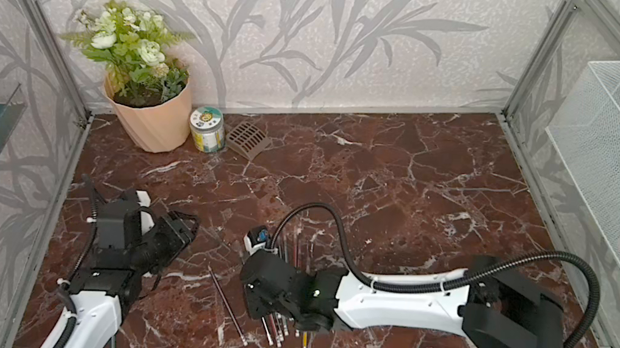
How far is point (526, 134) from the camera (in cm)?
122.2
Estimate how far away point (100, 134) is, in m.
1.191
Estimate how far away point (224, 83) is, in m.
1.209
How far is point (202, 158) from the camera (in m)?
1.134
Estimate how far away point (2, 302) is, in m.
0.926
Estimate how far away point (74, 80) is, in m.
1.181
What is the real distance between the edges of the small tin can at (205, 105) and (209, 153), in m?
0.119
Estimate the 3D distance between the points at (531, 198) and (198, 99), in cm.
87.6
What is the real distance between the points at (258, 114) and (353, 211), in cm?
38.6
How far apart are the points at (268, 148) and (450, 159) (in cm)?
45.8
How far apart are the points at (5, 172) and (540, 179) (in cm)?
125.8
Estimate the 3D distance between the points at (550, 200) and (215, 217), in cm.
81.7
